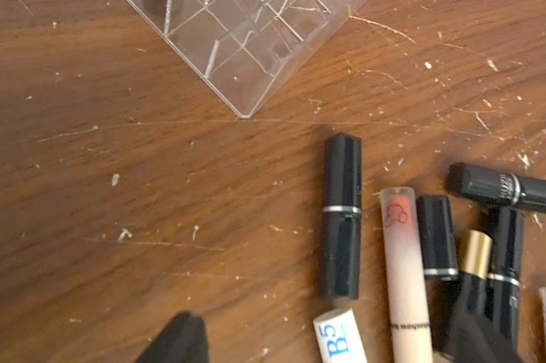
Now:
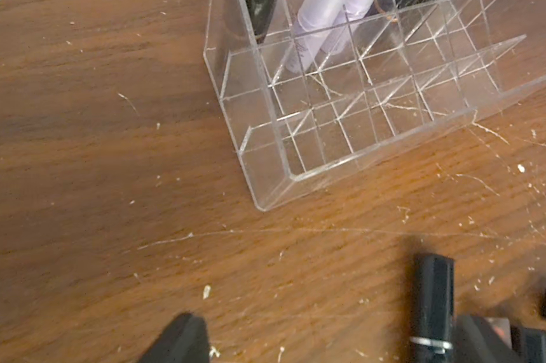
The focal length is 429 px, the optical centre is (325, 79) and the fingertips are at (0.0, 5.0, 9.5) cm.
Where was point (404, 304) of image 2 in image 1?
[317, 183]
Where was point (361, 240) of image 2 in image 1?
[273, 129]
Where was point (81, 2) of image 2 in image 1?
out of view
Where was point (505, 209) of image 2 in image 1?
[413, 101]
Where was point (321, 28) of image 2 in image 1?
out of view
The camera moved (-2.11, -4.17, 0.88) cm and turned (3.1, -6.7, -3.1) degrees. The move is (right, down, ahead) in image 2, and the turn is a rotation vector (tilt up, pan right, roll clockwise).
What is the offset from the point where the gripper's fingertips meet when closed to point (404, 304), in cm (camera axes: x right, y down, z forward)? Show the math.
Match in image 1: (317, 183)
Lens distortion: small, but non-square pixels can throw off triangulation
Estimated depth: about 22.1 cm
Right of the camera: about 4.1 cm
Down from the camera: about 10.8 cm
Offset = (right, down, depth) - fingertips = (4.1, 10.8, 22.1) - (0.0, 5.0, 9.5) = (4.1, 5.8, 12.6) cm
Would closing now pinch that exact spot? no
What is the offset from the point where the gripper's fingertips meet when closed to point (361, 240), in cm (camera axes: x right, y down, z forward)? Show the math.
Match in image 1: (273, 129)
Lens distortion: small, but non-square pixels can throw off triangulation
Estimated depth: about 22.6 cm
Right of the camera: about 1.9 cm
Down from the camera: about 7.9 cm
Offset = (right, down, depth) - fingertips = (1.9, 7.9, 22.6) - (0.0, 5.0, 9.5) = (1.9, 2.9, 13.1) cm
Would closing now pinch that exact spot? no
